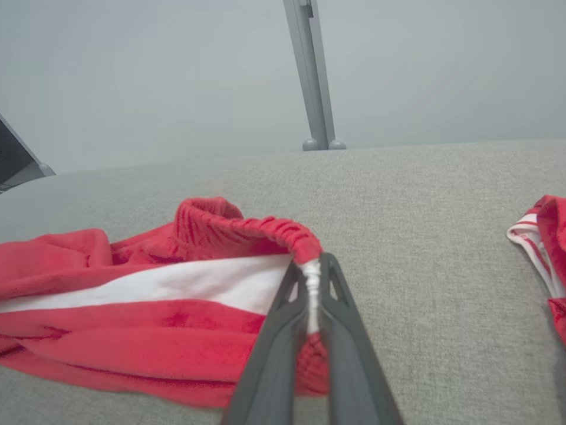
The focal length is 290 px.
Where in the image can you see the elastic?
(313, 272)

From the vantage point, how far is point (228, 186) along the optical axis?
1.094ft

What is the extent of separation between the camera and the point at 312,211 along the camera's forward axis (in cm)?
25.6

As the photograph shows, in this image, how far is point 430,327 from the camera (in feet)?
0.485

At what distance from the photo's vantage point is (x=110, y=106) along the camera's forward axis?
0.822m

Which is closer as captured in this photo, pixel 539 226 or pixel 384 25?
pixel 539 226

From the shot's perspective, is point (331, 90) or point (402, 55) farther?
point (331, 90)

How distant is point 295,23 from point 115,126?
590mm

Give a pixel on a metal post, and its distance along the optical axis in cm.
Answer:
(314, 76), 60.9 cm

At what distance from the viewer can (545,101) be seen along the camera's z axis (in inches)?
18.69

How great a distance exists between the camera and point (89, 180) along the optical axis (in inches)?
18.49

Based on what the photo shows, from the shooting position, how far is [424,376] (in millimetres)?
131

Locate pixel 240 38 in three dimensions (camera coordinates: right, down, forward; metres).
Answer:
(-0.084, -0.344, 0.605)

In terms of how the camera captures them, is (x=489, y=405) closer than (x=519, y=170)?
Yes

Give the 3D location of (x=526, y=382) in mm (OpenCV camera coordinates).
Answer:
(113, 79, 117)

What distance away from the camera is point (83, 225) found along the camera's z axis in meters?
0.335

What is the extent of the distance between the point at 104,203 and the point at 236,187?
0.576ft

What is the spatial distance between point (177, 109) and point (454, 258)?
746mm

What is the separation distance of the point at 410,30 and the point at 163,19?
48.5cm
